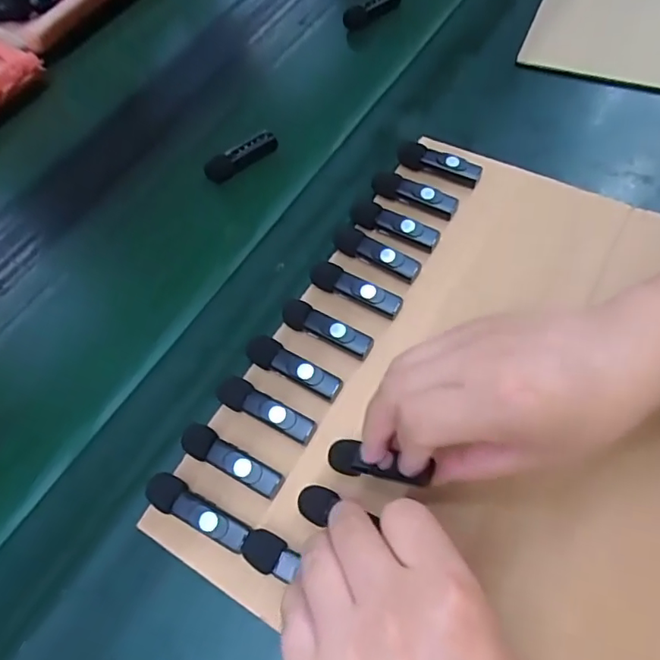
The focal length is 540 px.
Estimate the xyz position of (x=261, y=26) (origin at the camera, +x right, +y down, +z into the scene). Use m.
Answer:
(-0.077, -0.339, 0.602)

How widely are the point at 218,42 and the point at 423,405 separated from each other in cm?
55.3

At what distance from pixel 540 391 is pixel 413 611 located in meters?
0.10

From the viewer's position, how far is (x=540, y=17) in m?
0.51

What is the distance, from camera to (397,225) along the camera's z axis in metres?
0.38

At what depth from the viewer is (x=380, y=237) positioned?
1.263ft

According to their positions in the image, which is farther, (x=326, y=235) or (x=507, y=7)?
(x=507, y=7)

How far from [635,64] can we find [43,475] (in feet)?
2.14

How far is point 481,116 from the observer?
1.459 ft

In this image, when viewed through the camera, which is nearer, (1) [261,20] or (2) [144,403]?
(2) [144,403]

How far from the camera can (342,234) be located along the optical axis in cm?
38.8

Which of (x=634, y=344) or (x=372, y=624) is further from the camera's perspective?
(x=634, y=344)

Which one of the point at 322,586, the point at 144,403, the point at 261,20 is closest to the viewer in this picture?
the point at 322,586

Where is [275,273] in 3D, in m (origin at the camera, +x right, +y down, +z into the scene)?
(-0.040, -0.041, 0.389)

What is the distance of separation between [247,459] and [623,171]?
1.111 ft

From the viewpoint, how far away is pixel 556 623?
271mm

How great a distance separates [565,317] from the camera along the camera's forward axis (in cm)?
25.1

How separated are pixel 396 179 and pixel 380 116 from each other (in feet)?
0.28

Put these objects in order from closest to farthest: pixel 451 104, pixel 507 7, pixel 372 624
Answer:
pixel 372 624 < pixel 451 104 < pixel 507 7

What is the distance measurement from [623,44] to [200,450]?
1.865 feet

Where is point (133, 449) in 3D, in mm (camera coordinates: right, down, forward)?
(-120, 73, 329)

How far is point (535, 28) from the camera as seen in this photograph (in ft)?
1.70

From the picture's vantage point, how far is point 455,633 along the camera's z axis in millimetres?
183
